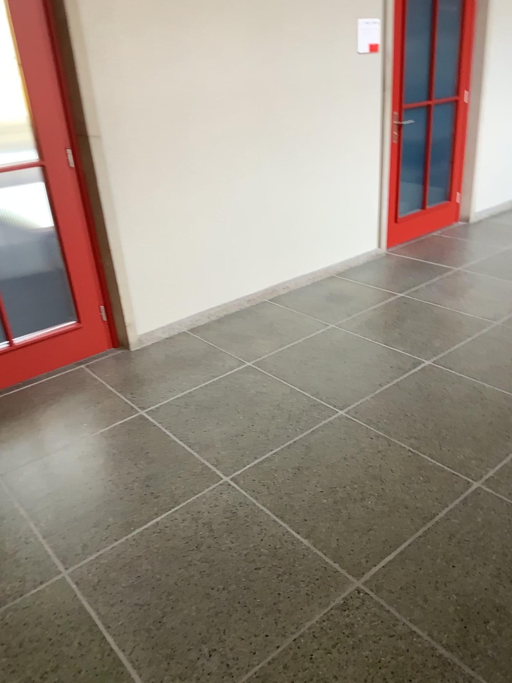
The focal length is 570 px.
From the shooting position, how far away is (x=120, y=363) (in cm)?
323

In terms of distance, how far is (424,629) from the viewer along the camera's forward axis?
1.62 metres

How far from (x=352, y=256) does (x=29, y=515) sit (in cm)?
312

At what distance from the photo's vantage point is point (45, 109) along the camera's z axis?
276 cm

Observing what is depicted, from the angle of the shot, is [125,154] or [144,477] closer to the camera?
[144,477]

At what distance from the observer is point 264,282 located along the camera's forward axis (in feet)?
13.1

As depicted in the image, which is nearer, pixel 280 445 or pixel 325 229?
pixel 280 445

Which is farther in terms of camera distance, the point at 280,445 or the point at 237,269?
the point at 237,269

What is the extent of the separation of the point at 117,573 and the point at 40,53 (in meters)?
2.34

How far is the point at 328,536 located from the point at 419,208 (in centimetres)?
363

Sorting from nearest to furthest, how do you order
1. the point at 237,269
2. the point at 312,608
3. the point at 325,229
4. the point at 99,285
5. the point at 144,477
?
the point at 312,608, the point at 144,477, the point at 99,285, the point at 237,269, the point at 325,229

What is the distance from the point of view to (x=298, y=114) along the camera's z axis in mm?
3725

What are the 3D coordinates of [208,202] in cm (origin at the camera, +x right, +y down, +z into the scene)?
(-30, -84, 349)

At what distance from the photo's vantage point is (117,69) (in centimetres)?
288

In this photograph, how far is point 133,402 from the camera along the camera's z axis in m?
2.84

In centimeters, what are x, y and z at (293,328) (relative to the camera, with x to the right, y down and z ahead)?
(22, -7, 351)

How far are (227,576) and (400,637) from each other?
559 mm

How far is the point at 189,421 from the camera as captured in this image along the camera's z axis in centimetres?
266

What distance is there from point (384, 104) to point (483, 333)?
79.4 inches

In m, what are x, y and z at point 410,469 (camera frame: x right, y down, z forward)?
(0.61, 0.52, 2.26)

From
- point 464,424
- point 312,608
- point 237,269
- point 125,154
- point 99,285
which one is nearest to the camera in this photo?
point 312,608

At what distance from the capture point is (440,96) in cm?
478

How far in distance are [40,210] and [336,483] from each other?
199cm
